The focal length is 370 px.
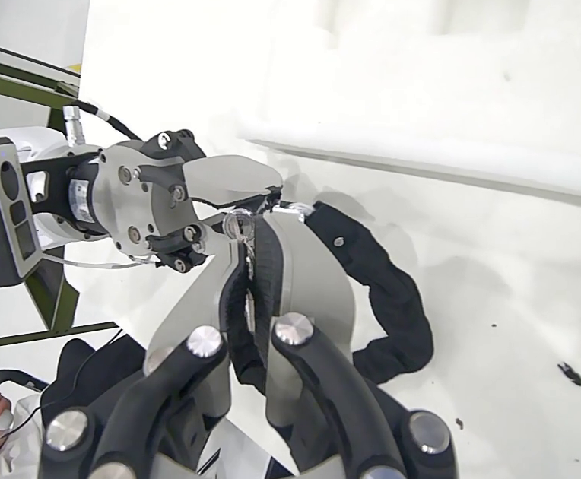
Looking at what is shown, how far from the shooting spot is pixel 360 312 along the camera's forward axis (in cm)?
28.6

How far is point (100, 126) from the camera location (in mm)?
523

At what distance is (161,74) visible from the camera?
431 millimetres

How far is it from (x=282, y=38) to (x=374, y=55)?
0.267 ft

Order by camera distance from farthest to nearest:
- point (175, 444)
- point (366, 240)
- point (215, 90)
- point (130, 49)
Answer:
point (130, 49) → point (215, 90) → point (366, 240) → point (175, 444)

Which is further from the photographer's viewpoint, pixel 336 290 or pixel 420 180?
pixel 420 180

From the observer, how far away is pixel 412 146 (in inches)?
8.54

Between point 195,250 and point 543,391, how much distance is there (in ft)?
0.749

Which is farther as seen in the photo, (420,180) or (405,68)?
(420,180)

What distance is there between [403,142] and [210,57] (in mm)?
261

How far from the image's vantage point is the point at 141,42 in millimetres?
456

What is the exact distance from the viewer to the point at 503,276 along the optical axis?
0.756 feet

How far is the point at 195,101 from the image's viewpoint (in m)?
0.397

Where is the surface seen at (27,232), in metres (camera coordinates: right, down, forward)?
(-0.134, -0.003, 0.169)

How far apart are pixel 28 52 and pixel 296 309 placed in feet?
10.807

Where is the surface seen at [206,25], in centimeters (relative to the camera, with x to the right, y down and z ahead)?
(-9.4, -23.0, 38.2)

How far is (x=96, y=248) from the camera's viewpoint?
0.534 meters

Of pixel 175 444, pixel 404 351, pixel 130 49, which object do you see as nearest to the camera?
pixel 175 444

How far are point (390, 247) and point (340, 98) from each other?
0.366 ft

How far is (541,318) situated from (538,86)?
5.09 inches

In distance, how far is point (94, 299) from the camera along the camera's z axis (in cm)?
54.8

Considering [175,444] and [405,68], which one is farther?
[405,68]

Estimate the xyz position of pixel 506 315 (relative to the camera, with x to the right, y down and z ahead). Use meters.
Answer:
(0.131, 0.048, 0.230)
